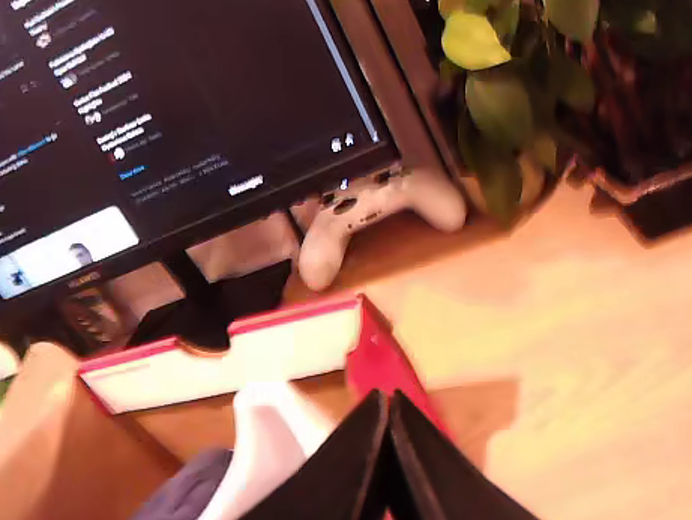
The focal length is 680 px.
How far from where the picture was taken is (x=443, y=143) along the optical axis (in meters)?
0.58

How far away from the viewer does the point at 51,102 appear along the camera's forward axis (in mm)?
493

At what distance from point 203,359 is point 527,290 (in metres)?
0.22

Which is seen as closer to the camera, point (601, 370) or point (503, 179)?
point (601, 370)

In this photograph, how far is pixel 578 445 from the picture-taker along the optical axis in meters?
0.34

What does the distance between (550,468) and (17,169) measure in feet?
1.41

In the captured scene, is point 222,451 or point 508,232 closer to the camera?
point 222,451

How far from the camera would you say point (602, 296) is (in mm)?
415

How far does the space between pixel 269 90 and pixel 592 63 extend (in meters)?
0.21

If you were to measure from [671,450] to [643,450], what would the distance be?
0.49 inches

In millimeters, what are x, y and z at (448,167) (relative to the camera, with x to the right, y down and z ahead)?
(89, -80, 590)

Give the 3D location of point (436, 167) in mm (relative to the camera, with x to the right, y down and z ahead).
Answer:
(78, -80, 590)

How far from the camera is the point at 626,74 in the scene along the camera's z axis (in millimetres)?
447

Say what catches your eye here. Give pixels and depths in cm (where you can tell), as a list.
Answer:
- wooden table [665,383]: 33.8 cm
- potted plant [592,36]
- white game controller [368,209]: 60.3 cm
- red box wall [371,344]: 32.5 cm
- white shoe [267,427]: 31.5 cm

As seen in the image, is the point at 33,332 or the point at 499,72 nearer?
the point at 499,72

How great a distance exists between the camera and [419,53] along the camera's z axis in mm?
546

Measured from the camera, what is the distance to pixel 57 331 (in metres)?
0.75

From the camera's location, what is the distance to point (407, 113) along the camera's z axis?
569mm
